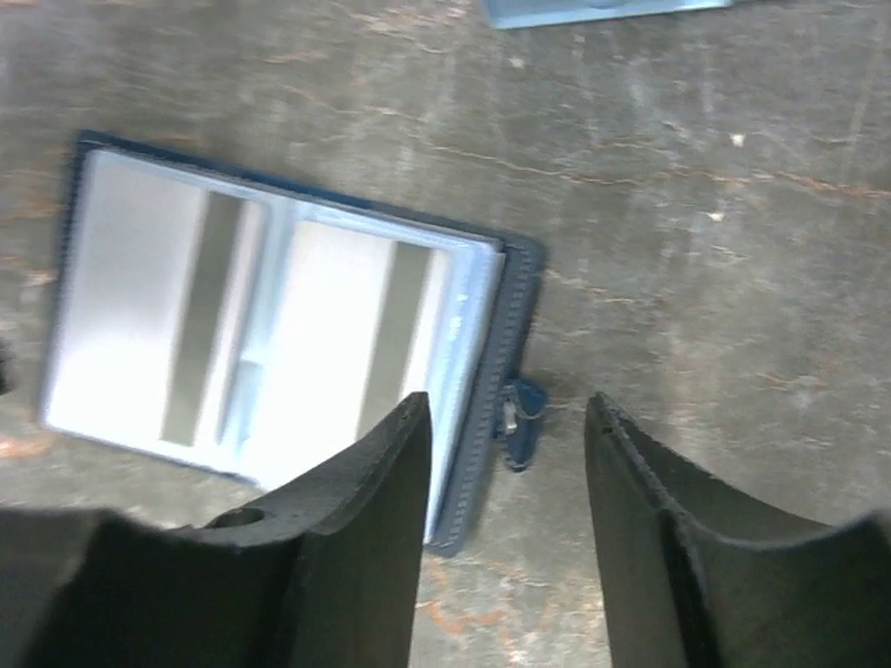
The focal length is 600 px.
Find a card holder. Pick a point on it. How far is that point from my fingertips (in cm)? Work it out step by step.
Where the fingertips would meet: at (508, 403), depth ≈ 15.0 cm
Card holder: at (273, 302), depth ≈ 19.3 cm
Forward = object depth − fingertip depth = 19.3 − 15.0 = 4.3 cm
Right of the fingertips ≈ -7.6 cm
Down from the fingertips ≈ -2.7 cm
Total distance = √(forward² + right² + down²) = √(4.3² + (-7.6)² + (-2.7)²) = 9.1 cm
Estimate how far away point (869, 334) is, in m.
0.179
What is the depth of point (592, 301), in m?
0.190
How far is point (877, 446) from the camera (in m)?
0.181
